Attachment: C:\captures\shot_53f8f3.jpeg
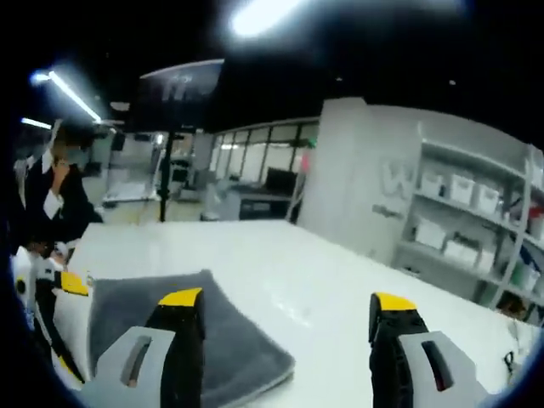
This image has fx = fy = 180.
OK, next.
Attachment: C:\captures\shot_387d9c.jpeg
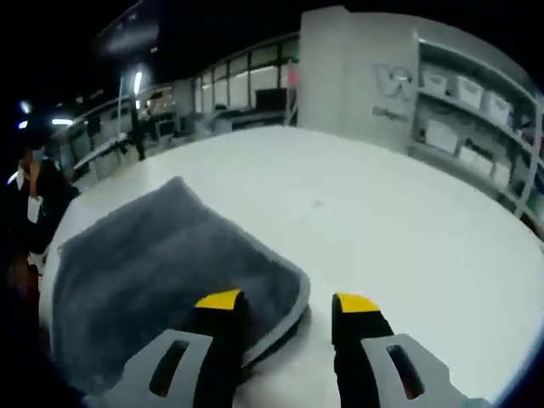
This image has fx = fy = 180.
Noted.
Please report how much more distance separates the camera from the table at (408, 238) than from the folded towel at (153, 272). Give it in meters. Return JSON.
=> {"estimate_m": 0.06}
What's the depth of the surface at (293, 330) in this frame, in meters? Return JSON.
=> {"estimate_m": 0.12}
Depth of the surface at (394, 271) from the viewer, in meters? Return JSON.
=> {"estimate_m": 0.17}
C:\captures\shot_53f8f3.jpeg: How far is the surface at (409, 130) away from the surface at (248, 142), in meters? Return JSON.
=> {"estimate_m": 4.34}
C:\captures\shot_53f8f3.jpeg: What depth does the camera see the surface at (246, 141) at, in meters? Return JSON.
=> {"estimate_m": 5.11}
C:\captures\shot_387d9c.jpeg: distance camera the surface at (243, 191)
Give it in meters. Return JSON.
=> {"estimate_m": 0.31}
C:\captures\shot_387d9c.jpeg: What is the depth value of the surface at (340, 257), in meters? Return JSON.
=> {"estimate_m": 0.19}
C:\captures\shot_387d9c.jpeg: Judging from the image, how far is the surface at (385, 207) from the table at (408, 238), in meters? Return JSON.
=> {"estimate_m": 0.08}
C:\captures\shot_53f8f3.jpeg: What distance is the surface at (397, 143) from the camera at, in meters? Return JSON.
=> {"estimate_m": 2.04}
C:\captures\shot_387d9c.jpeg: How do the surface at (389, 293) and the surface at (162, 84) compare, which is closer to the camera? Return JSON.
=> {"estimate": "surface at (389, 293)"}
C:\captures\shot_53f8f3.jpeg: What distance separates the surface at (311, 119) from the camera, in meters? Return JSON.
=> {"estimate_m": 3.50}
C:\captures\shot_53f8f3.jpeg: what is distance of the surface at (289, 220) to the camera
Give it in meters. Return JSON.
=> {"estimate_m": 2.96}
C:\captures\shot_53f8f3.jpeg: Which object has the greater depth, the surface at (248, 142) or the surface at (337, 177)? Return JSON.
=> {"estimate": "surface at (248, 142)"}
